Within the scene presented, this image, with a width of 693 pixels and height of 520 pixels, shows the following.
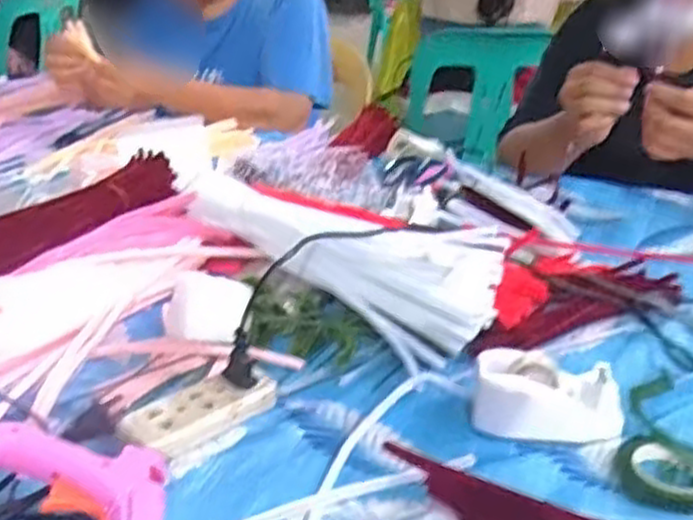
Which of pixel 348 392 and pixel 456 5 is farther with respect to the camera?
pixel 456 5

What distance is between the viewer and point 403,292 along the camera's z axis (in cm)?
63.3

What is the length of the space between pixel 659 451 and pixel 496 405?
0.109 m

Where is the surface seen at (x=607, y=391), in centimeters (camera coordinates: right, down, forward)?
(18.4, 9.3, 55.7)

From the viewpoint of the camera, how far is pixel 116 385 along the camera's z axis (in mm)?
573

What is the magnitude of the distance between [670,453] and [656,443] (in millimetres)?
11

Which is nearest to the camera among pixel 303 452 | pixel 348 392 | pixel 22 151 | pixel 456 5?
pixel 303 452

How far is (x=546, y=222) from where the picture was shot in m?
0.841

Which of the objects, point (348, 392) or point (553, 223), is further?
point (553, 223)

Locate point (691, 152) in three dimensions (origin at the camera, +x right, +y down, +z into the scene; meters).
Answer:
(0.374, -0.116, 0.857)

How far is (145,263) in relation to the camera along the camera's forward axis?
0.677 metres

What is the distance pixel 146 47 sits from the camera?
4.461 feet

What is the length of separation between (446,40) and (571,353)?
1.487 meters

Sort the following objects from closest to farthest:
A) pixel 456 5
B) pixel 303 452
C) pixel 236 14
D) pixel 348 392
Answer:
pixel 303 452 < pixel 348 392 < pixel 236 14 < pixel 456 5

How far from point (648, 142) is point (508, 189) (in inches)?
6.08

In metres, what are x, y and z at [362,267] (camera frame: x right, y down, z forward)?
(0.013, 0.006, 0.650)

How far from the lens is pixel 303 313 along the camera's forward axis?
0.662 meters

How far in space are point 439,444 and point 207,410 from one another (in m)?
0.162

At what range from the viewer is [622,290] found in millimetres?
738

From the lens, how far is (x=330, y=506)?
482 millimetres

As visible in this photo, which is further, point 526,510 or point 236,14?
point 236,14

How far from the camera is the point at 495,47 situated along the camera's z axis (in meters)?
1.923

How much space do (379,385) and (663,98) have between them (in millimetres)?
467
